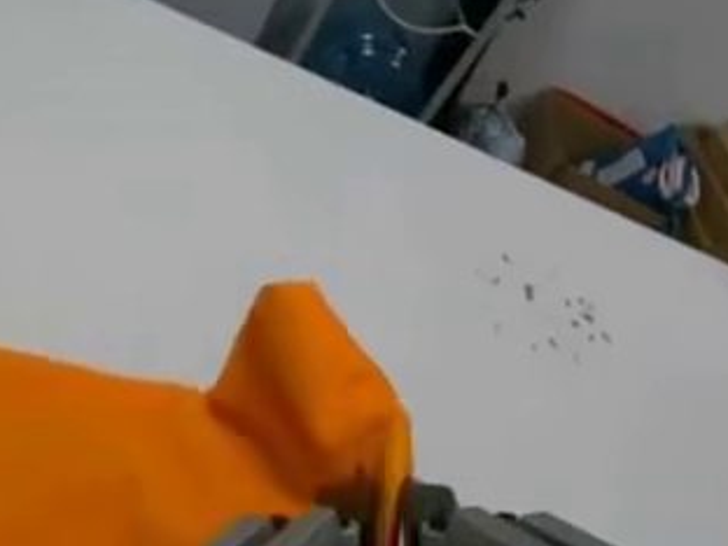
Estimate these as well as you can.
From where the picture was taken, the spot at (659, 136) is about 208 centimeters away.
The camera is separated from the spot at (680, 152) by 205 centimeters.
The camera is separated from the spot at (570, 465) by 45 centimeters.
The straight-line distance between the spot at (547, 110) and the spot at (12, 334) is 195 centimeters.
The z-distance from the camera to the spot at (446, 85) is 175 centimeters.
The spot at (360, 92) appears at a camera distance of 174 centimeters.
